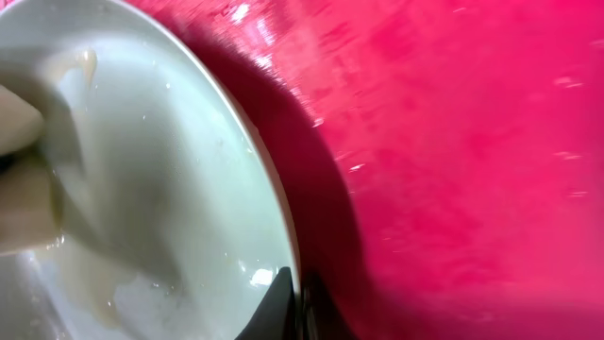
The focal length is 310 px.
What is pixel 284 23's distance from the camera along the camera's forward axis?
9.1 centimetres

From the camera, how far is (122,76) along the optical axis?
11.0 centimetres

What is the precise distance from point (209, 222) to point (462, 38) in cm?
9.1

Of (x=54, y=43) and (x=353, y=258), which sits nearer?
(x=353, y=258)

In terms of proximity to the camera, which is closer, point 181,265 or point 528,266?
point 528,266

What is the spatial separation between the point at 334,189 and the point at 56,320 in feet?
0.498

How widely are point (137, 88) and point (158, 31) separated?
0.079ft

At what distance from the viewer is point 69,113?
125mm

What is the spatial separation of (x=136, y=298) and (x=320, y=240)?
3.32 inches

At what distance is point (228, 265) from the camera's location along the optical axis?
10.3 centimetres

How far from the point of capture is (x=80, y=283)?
13.6 cm

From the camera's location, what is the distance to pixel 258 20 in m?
0.094

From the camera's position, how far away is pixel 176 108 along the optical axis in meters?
0.102

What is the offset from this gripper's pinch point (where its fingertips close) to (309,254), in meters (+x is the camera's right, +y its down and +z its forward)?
(0.003, -0.008, 0.003)

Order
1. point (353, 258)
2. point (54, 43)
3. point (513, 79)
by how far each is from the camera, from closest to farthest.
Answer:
point (513, 79)
point (353, 258)
point (54, 43)

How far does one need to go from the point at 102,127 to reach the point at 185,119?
4.2 cm

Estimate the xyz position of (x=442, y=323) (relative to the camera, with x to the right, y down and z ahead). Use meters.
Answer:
(0.040, 0.043, 0.085)

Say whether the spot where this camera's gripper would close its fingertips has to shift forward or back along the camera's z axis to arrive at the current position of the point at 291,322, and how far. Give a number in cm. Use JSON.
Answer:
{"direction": "back", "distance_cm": 2.6}

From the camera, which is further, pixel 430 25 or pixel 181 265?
pixel 181 265

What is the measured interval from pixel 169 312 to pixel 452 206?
4.26 inches

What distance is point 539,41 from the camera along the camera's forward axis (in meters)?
0.068

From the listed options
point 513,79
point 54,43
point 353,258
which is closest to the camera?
point 513,79

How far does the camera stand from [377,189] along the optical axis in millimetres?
87

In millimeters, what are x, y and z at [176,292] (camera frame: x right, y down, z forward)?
(-46, 47, 115)

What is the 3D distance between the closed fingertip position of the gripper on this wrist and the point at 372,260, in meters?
0.024

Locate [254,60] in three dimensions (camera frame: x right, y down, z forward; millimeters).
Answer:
(-14, -34, 96)

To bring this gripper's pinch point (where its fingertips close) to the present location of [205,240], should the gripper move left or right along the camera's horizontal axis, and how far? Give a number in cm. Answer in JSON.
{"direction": "left", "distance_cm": 3.2}
